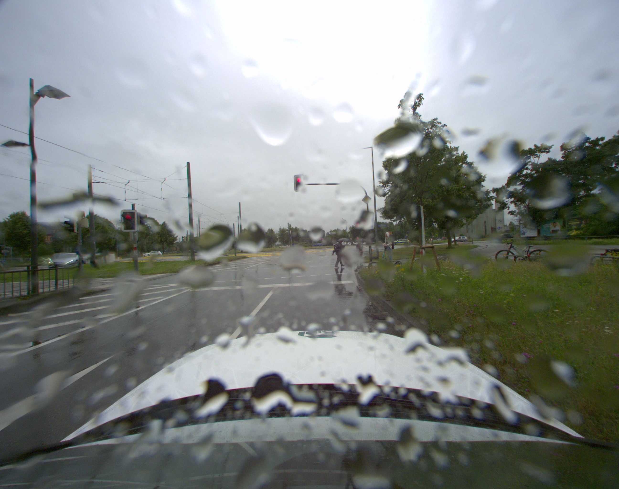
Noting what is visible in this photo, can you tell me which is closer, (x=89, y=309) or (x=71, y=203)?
(x=89, y=309)

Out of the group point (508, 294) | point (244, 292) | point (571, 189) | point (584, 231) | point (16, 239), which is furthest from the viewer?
point (16, 239)

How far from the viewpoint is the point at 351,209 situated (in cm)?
1404

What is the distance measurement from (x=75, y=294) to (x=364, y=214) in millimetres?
12731

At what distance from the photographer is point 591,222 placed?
29.5 metres

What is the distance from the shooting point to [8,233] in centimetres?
5093

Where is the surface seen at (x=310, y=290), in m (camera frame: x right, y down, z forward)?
(-0.11, 1.48, 7.36)

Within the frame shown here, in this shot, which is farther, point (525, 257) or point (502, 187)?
point (502, 187)

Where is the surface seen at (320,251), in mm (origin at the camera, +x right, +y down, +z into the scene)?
(980, 1331, 36178)

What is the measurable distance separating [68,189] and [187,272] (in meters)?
6.22

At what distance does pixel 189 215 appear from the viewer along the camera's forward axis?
19.9 m

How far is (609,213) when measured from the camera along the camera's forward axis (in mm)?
27017

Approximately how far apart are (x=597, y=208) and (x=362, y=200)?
1457 inches

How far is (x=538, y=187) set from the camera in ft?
132

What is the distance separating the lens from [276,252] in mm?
32191

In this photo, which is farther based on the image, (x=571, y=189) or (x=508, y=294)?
(x=571, y=189)

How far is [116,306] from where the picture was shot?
5945 millimetres

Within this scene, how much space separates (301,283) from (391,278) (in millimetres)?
3777

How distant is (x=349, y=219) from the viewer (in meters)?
14.2

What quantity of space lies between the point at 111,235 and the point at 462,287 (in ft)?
267

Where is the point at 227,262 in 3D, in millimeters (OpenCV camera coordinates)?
(-7082, 1589, 18951)

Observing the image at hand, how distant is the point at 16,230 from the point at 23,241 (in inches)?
111

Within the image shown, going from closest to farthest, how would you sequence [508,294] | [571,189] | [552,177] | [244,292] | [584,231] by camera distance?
[508,294] → [244,292] → [584,231] → [571,189] → [552,177]
